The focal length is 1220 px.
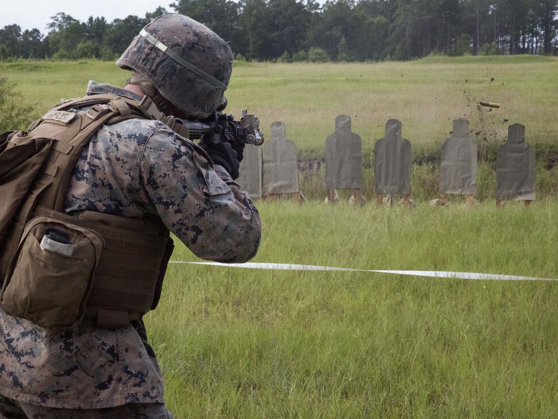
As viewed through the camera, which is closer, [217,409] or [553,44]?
[217,409]

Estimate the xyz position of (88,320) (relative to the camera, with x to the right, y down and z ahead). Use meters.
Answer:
(-0.49, 0.29, 3.15)

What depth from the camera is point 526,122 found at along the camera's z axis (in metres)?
16.6

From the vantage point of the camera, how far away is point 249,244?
10.7 ft

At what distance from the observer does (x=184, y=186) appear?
10.0ft

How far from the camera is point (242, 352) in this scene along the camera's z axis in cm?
637

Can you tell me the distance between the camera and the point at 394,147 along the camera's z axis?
1397cm

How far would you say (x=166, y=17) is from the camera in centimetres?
374

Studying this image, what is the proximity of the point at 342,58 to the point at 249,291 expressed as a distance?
12.6 m

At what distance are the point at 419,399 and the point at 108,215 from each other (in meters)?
2.71

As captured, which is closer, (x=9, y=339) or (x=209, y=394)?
(x=9, y=339)

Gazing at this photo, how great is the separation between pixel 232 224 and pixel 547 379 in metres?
3.00

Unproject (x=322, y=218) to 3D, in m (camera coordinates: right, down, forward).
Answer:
(0.42, 0.08, 11.79)

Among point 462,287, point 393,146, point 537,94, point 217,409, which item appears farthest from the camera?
point 537,94

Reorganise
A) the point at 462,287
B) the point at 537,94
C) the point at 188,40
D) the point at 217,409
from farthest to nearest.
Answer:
the point at 537,94
the point at 462,287
the point at 217,409
the point at 188,40

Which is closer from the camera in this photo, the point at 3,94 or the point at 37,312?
the point at 37,312

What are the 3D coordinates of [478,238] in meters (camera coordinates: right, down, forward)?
(1.65, 0.24, 10.15)

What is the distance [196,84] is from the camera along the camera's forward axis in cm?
362

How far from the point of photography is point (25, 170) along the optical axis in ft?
10.1

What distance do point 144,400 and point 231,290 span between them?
200 inches

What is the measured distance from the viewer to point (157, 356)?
20.8 feet

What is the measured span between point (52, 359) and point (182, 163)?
0.59 m

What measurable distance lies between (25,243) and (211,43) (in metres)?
1.02
